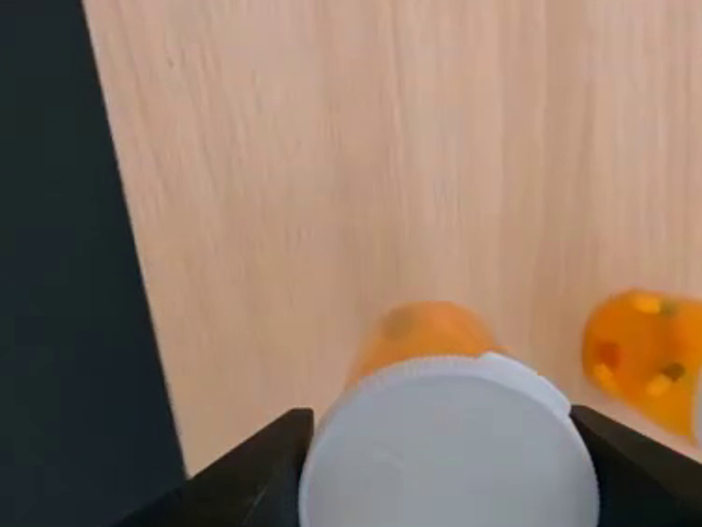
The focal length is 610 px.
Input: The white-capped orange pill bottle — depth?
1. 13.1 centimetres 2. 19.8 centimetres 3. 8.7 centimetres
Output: 3
